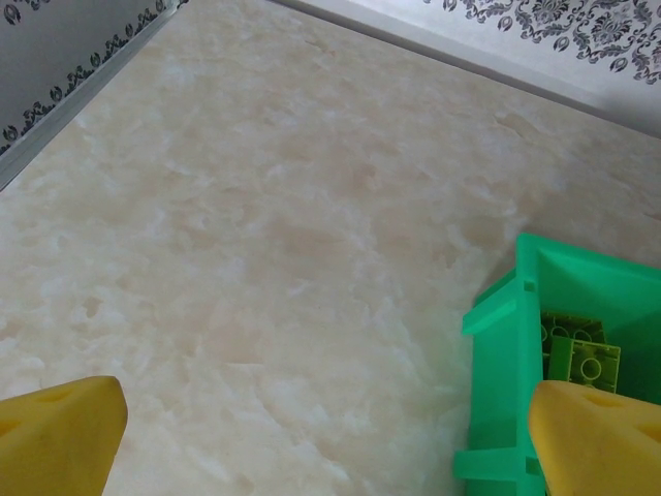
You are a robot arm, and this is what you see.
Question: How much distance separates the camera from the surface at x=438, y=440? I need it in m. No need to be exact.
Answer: ~0.25 meters

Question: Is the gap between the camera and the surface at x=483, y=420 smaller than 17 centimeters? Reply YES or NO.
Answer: NO

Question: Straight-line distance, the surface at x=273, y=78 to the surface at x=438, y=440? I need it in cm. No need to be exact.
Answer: ~34 centimeters

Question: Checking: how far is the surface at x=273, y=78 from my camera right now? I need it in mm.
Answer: ~388 millimeters

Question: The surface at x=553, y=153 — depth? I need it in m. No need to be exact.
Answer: ~0.39 meters

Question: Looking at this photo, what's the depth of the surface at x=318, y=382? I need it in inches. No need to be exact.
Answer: ~10 inches

